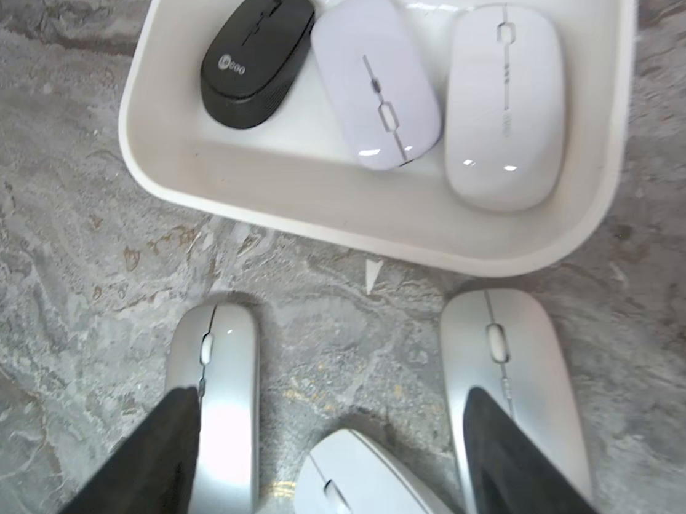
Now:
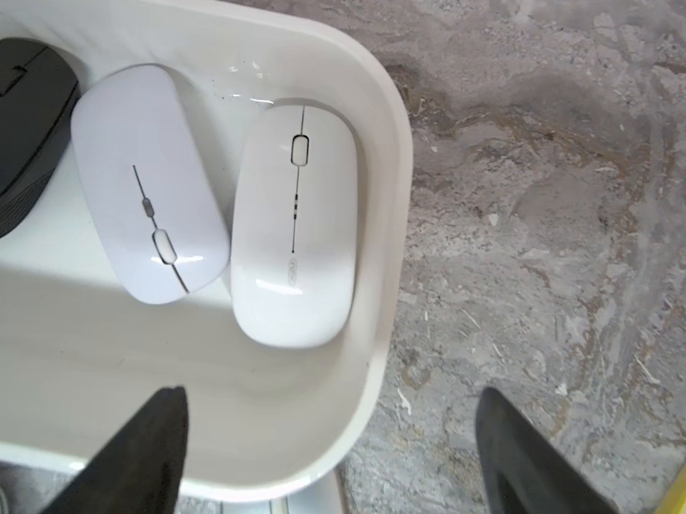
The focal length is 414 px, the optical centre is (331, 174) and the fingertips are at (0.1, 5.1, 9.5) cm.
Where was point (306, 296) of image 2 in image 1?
[518, 151]
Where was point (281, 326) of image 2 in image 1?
[492, 183]
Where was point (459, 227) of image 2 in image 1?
[673, 108]
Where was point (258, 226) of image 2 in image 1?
[470, 97]
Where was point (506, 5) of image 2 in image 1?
out of view
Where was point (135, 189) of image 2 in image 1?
[365, 73]
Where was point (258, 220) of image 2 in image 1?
[470, 92]
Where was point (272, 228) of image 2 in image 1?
[484, 95]
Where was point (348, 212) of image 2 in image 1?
[556, 81]
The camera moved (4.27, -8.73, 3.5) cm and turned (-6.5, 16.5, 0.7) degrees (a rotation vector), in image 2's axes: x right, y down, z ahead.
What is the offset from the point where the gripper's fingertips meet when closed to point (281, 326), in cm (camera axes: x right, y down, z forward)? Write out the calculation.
Match in image 1: (492, 183)
Lens distortion: small
Corrected for the turn = (492, 183) rotated by (6.5, -16.5, -0.7) degrees = (365, 135)
Shift in y = 135 - 326 = -191 px
Pixels from centre = 135 - 174 = -39 px
Depth = (focal length * move down - pixels from centre * move ahead) / shift = (414 * (-8.73) - (-39) * 3.5) / (-191) = (-3614.22 - (-136.5)) / (-191) = -3477.72 / (-191) = 18.2 cm
Right of the camera ≈ -2.2 cm
Down from the camera ≈ 6.3 cm
From the fingertips = (right, down, depth) - fingertips = (-2.2, 6.3, 18.2) - (0.1, 5.1, 9.5) = (-2.3, 1.2, 8.7) cm
If I closed now, would that point be between the fingertips? no
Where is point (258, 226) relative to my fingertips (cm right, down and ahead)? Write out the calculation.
Match in image 1: (470, 97)
Lens distortion: small
Corrected for the turn = (470, 97) rotated by (6.5, -16.5, -0.7) degrees = (347, 51)
Shift in y = 51 - 226 = -175 px
Pixels from centre = 51 - 174 = -123 px
Depth = (focal length * move down - pixels from centre * move ahead) / shift = (414 * (-8.73) - (-123) * 3.5) / (-175) = (-3614.22 - (-430.5)) / (-175) = -3183.72 / (-175) = 18.2 cm
Right of the camera = (x - centre x) * depth / focal length = (258 - 331) * 18.2 / 414 = -3.2 cm
Down from the camera = (y - centre y) * depth / focal length = (226 - 174) * 18.2 / 414 = 2.3 cm
From the fingertips = (right, down, depth) - fingertips = (-3.2, 2.3, 18.2) - (0.1, 5.1, 9.5) = (-3.3, -2.8, 8.7) cm
If I closed now, would that point be between the fingertips? no
